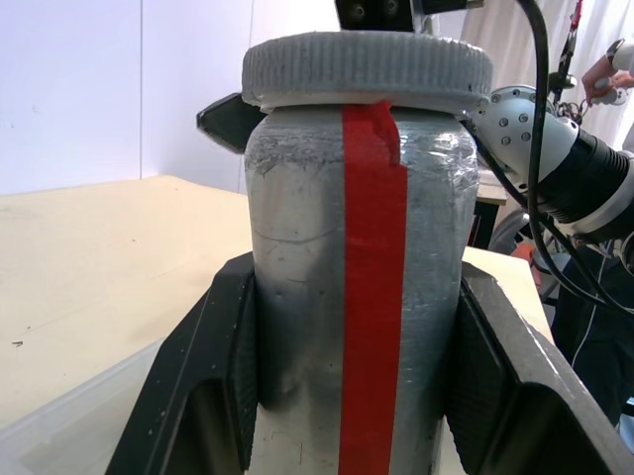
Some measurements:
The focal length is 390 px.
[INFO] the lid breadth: 1.1 centimeters
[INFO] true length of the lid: 4.5 centimeters
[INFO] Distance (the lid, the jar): 3.6 centimeters
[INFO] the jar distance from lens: 6.7 centimeters
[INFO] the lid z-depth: 6.1 centimeters
